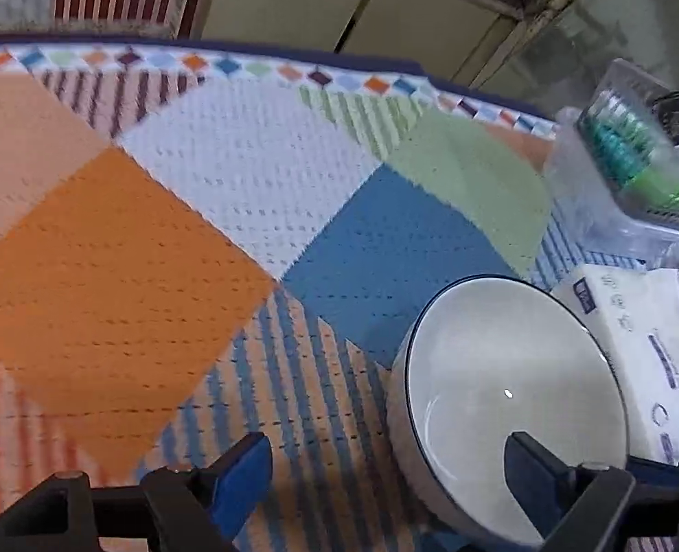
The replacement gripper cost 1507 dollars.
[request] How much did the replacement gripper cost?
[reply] 1507 dollars
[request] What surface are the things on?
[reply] A colourful patchwork-patterned cloth
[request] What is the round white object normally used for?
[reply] Holding food
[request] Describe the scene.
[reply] A white bowl with a dark rim sits on a cloth patterned with orange, blue, green and pale diamonds, some of them striped. To its right are a white pack and a clear plastic container with green items inside. Two dark gripper fingers with blue pads reach in from the bottom edge.
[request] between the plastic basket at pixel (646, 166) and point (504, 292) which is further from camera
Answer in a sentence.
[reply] For the plastic basket at pixel (646, 166) versus point (504, 292), the deeper object is the plastic basket at pixel (646, 166).
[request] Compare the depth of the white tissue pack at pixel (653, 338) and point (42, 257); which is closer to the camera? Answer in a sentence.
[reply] The nearer to the camera, of the white tissue pack at pixel (653, 338) and point (42, 257), is point (42, 257).
